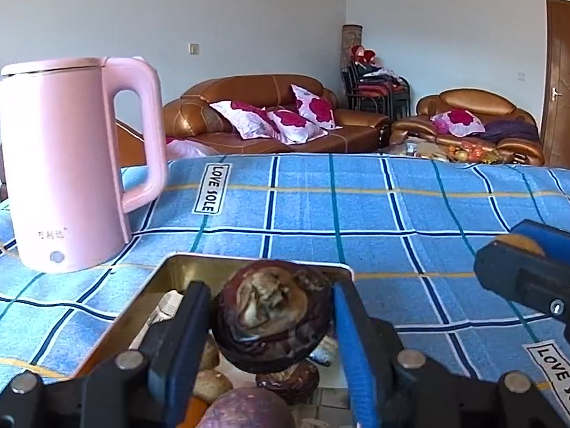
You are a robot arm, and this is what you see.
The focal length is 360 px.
> Judging by the photo, is the tall pink kettle more to the left or more to the right than the dark brown wrinkled fruit @ (272, 311)?
Options: left | right
left
> From where the camera sits, is the dark brown wrinkled fruit @ (272, 311) closer or farther than the blue cloth @ (407, 222)?
Options: farther | closer
closer
> Relative position in the image: is the tall pink kettle right or left of the blue cloth @ (407, 222)?
Options: left | right
left
> What depth direction, closer to the camera or farther from it, takes the tall pink kettle to the dark brown wrinkled fruit @ (272, 311)?
Options: farther | closer
closer
> Does the dark brown wrinkled fruit @ (272, 311) have a width larger than 2 cm?
Options: No | Yes
Yes
> with the dark brown wrinkled fruit @ (272, 311) as reference, is the tall pink kettle up or down in the image
Options: up | down
up
